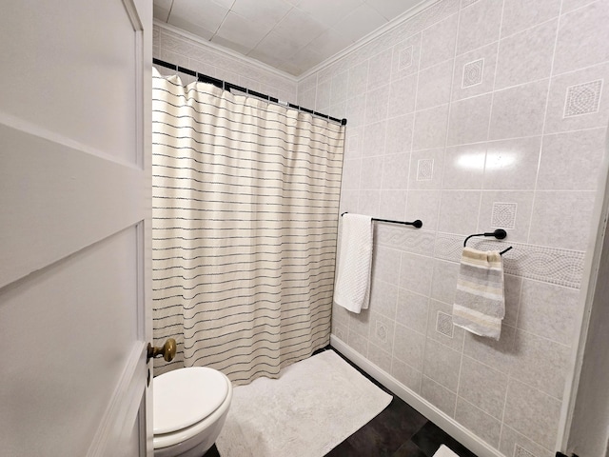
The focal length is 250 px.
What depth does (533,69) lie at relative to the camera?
1.04 metres

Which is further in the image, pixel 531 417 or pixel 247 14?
pixel 247 14

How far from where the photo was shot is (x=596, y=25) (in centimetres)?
90

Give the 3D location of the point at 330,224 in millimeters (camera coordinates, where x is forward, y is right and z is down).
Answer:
(2000, 211, -35)

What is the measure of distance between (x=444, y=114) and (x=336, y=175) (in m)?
0.82

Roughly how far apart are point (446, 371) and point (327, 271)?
3.28ft

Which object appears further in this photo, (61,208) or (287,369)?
(287,369)

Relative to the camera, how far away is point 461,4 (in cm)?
126

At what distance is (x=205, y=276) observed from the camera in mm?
1461

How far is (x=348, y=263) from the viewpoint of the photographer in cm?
178

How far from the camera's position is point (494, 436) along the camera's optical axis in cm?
117

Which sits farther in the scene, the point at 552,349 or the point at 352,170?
the point at 352,170

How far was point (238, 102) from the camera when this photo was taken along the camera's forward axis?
4.77 ft

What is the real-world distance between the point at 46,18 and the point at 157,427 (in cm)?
116

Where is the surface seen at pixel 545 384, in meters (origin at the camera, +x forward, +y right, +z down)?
(1.03, 1.00, 0.64)

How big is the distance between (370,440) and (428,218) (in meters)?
1.22

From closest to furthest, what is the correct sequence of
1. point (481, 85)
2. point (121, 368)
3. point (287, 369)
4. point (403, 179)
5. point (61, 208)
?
point (61, 208) → point (121, 368) → point (481, 85) → point (403, 179) → point (287, 369)

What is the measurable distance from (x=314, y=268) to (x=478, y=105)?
140 centimetres

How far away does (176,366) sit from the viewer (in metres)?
1.50

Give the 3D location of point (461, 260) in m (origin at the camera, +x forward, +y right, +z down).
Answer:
(1.19, 0.75, 0.15)

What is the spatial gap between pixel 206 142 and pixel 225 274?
0.77 metres

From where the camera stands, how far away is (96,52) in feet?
1.07

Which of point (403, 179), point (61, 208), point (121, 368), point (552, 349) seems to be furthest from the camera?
point (403, 179)
